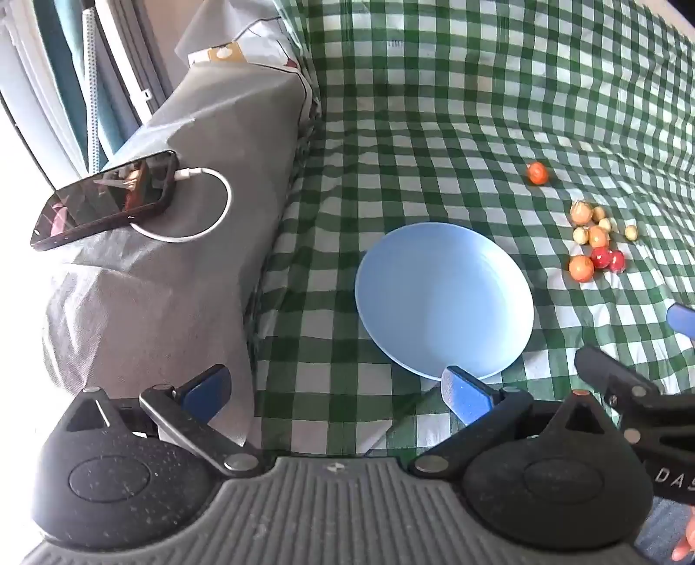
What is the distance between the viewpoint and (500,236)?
38.9 centimetres

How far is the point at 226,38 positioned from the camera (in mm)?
462

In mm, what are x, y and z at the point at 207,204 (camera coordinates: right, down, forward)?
(-108, -70, 244)

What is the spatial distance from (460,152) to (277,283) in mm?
375

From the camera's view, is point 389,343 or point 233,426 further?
point 389,343

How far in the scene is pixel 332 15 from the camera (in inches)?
16.82

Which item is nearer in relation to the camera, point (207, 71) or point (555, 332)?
point (555, 332)

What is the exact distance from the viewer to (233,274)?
0.252 meters

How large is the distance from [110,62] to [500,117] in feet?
2.752

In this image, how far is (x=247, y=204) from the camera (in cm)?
29.8

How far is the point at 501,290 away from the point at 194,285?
1.012 feet

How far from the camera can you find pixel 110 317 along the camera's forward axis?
0.580 feet

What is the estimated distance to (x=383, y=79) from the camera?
1.670ft

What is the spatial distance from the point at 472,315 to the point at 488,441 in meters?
0.277

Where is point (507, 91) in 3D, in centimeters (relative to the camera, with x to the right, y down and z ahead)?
(33.4, -39.2, 48.9)

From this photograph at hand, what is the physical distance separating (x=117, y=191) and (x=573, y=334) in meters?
0.481

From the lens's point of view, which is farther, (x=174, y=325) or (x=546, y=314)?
(x=546, y=314)

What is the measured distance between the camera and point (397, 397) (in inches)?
11.10

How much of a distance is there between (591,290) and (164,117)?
57.4 cm

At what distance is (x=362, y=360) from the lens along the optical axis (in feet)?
0.993

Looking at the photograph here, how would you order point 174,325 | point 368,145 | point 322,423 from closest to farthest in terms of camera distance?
point 174,325
point 322,423
point 368,145

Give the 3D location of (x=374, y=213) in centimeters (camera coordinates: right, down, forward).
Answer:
(4.6, -10.0, 41.3)

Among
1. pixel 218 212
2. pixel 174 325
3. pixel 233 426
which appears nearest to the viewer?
pixel 174 325
